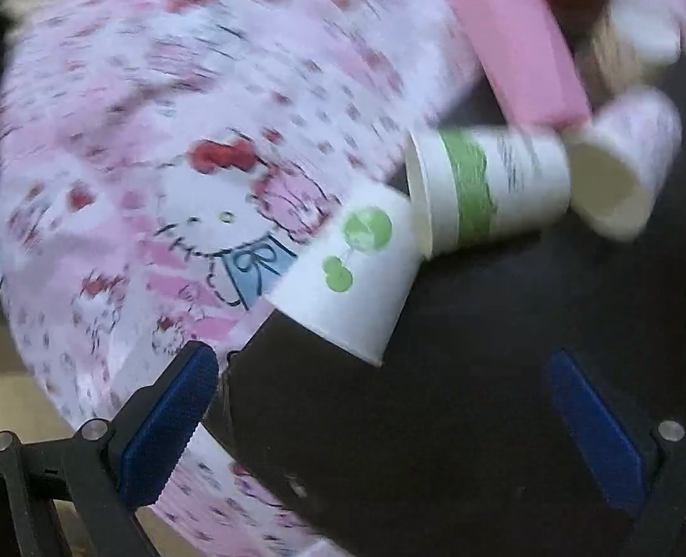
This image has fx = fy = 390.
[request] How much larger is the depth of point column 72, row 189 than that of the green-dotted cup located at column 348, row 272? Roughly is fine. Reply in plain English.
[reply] The gap is 12 centimeters.
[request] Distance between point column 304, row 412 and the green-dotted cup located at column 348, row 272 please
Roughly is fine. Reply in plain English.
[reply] Estimated: 11 centimeters.
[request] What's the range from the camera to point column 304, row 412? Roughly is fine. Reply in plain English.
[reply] 24 centimeters or so.
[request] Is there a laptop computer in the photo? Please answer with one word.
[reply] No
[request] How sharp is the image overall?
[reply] The image is somewhat blurry, with visible softness in many areas.
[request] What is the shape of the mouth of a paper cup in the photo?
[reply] The mouth of the paper cup is round.
